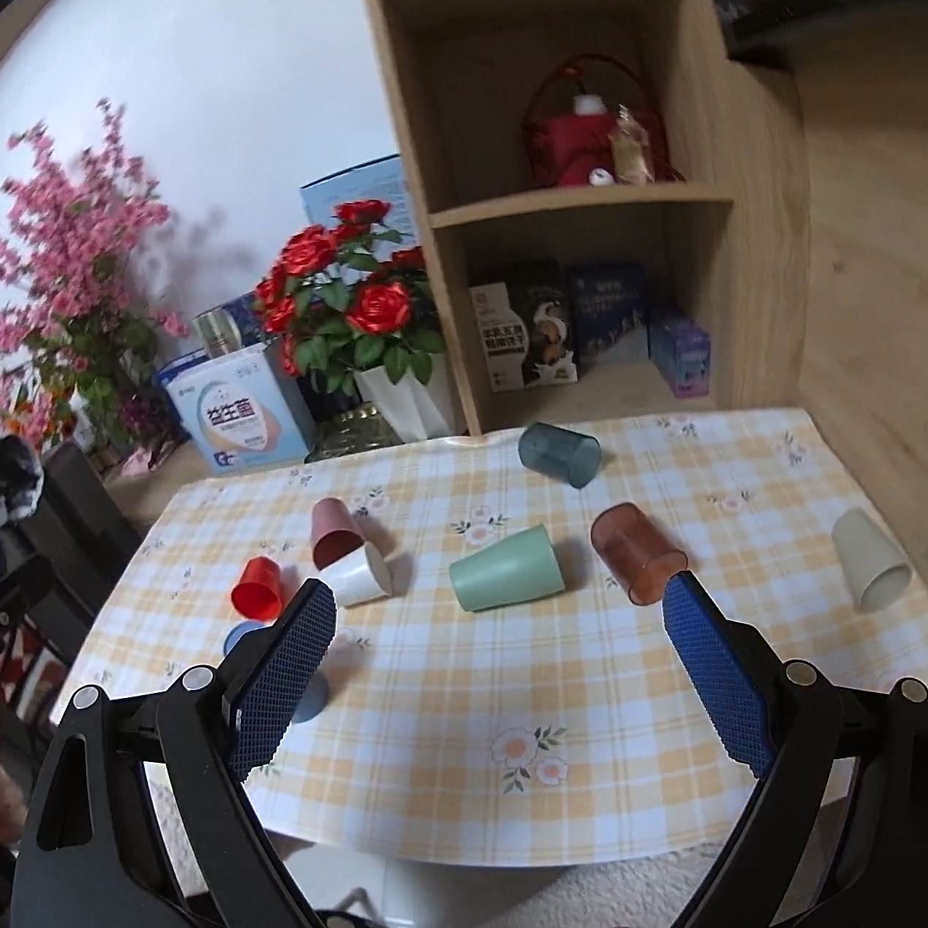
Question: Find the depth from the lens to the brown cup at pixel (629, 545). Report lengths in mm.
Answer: Approximately 421 millimetres

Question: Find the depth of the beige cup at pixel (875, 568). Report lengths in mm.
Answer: Approximately 312 millimetres

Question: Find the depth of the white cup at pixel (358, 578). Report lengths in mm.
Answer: Approximately 465 millimetres

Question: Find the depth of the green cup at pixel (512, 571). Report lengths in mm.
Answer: Approximately 432 millimetres

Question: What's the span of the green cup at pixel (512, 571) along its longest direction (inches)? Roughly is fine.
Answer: Approximately 4 inches

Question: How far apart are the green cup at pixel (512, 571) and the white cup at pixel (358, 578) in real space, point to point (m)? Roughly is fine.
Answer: Approximately 0.17 metres

